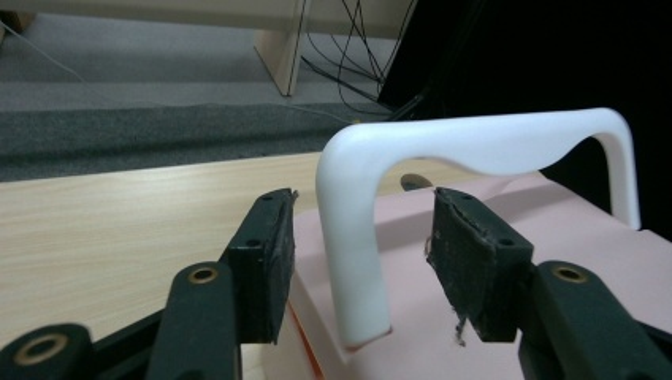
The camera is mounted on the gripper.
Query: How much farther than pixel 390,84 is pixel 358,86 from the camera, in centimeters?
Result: 46 centimeters
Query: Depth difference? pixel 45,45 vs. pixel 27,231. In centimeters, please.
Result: 124 centimeters
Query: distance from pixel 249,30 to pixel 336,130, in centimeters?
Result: 105 centimeters
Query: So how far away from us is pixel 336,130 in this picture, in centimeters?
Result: 161 centimeters
